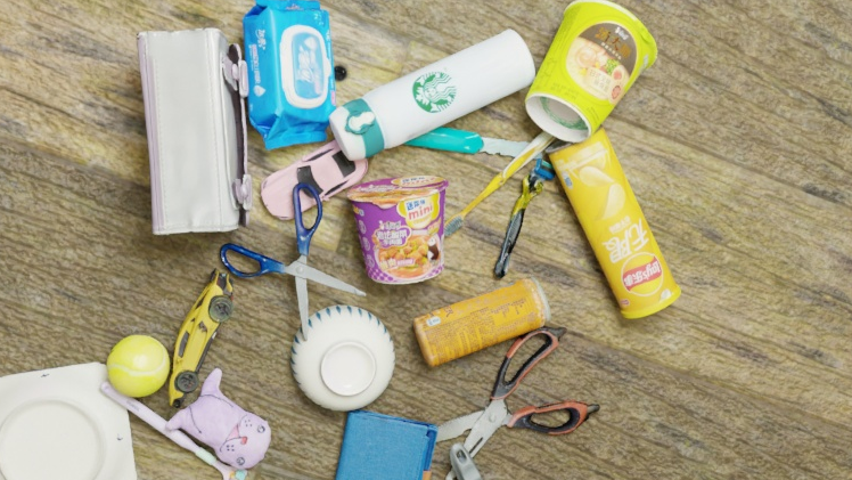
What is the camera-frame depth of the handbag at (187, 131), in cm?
106.0
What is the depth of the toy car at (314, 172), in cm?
113.5
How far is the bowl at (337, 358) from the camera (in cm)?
114.1
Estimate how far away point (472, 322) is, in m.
1.134
